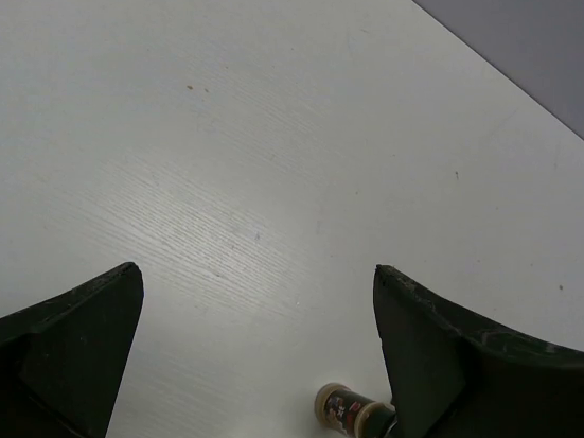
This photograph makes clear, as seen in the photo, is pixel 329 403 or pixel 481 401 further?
pixel 329 403

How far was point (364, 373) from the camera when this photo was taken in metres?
0.41

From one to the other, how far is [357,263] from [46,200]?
0.947 ft

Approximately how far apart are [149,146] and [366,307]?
0.26 meters

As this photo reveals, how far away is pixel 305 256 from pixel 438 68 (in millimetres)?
291

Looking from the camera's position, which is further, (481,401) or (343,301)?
(343,301)

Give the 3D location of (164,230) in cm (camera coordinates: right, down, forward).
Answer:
(-11.0, 1.0, 35.5)

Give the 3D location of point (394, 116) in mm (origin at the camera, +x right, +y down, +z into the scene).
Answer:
(115, -115, 473)

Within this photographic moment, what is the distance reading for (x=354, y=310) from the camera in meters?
0.41

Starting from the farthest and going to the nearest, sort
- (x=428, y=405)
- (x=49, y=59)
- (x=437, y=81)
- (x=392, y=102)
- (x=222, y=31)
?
1. (x=437, y=81)
2. (x=392, y=102)
3. (x=222, y=31)
4. (x=49, y=59)
5. (x=428, y=405)

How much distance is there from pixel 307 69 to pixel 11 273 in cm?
33.1

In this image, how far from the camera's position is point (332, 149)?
434 mm

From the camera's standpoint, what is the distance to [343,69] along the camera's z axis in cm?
45.5

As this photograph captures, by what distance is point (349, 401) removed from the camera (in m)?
0.35

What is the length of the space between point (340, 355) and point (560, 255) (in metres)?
0.34

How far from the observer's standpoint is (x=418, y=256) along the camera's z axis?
45.6 cm

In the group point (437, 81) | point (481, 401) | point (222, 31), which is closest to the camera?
point (481, 401)

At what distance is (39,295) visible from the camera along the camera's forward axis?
30.9 centimetres

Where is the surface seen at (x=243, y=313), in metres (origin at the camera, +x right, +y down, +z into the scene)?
(-0.044, 0.085, 0.371)

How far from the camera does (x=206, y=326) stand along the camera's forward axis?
1.168ft

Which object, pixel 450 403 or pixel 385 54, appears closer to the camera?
pixel 450 403

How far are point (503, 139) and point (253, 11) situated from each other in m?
0.34

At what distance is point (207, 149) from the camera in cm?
38.1
